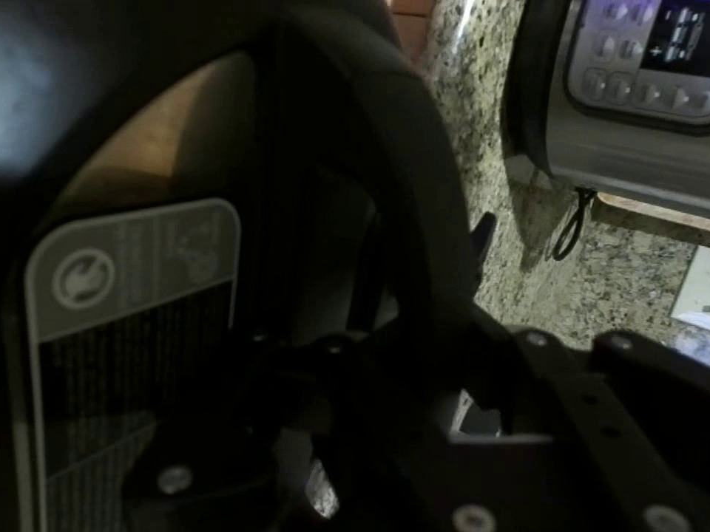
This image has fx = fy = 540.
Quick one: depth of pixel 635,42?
Roughly 14 in
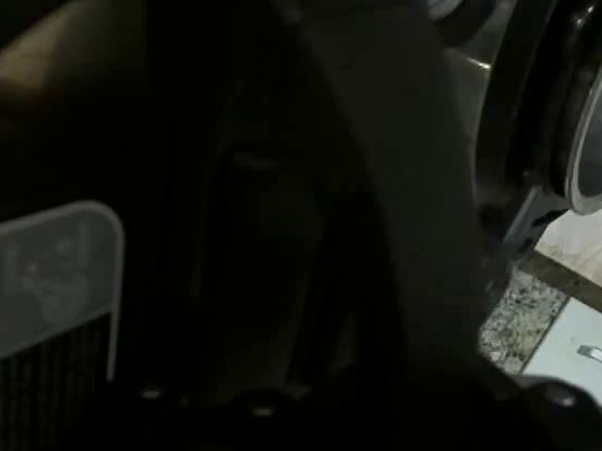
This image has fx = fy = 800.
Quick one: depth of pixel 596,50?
Roughly 12 in
